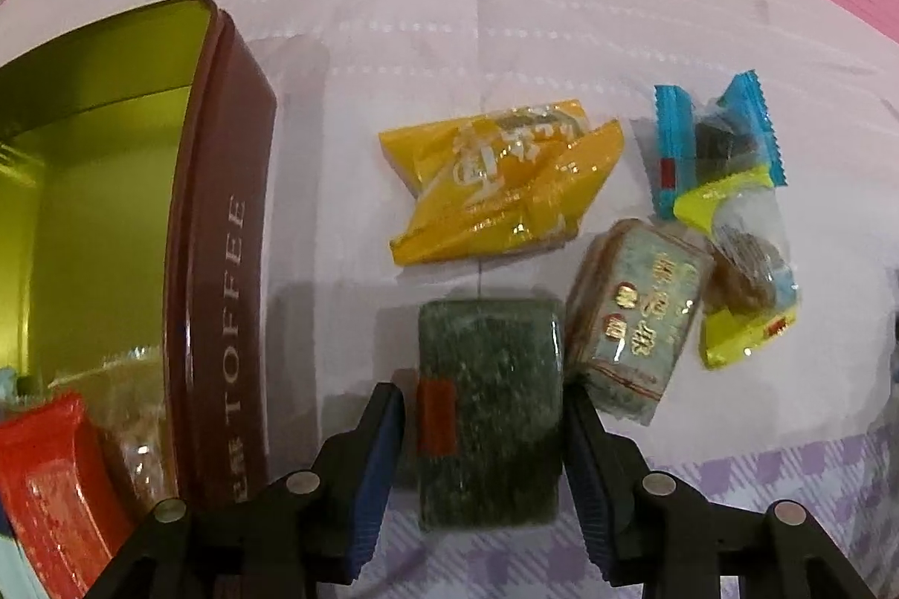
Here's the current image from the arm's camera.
If each object's y is its pixel distance from the top edge of the image, which is nearer zero, the dark green snack or the yellow snack packet at (506, 180)?
Answer:
the yellow snack packet
For a loop over y counting up from 0 in top-left-origin pixel coordinates, which is reached first, the dark green snack or the yellow snack packet at (506, 180)?
Answer:
the yellow snack packet
